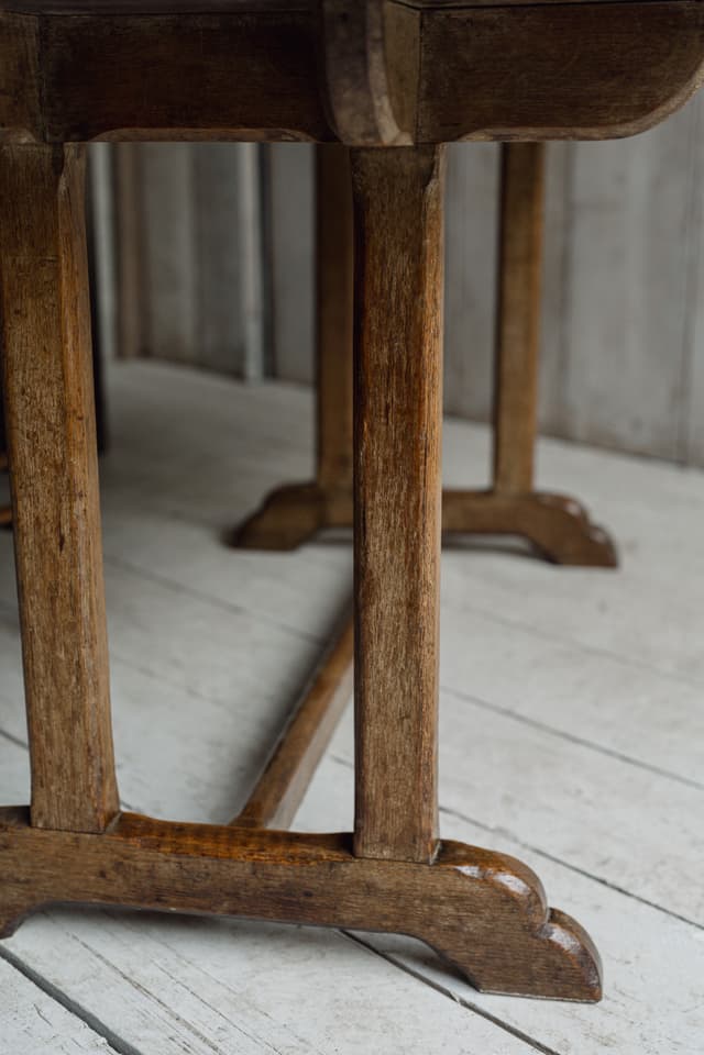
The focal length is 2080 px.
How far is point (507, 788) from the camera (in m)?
2.20
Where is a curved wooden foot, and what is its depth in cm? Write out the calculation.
Position in the image: (460, 517)
Edges: (235, 530), (608, 536)
Size in pixels = √((608 - 235)² + (536 - 530)²) = 373 px
Actual size ≈ 51.1 cm
Depth = focal length × actual size / size in pixels = 2080 × 51.1 / 373 = 285.0 cm
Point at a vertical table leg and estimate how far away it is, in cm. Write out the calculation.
Position in the image: (396, 499)
Edges: (396, 856), (402, 147)
Size in pixels = √((402 - 396)² + (856 - 147)²) = 709 px
Actual size ≈ 63.6 cm
Depth = focal length × actual size / size in pixels = 2080 × 63.6 / 709 = 186.6 cm
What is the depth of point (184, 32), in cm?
179.2
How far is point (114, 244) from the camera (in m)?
4.18
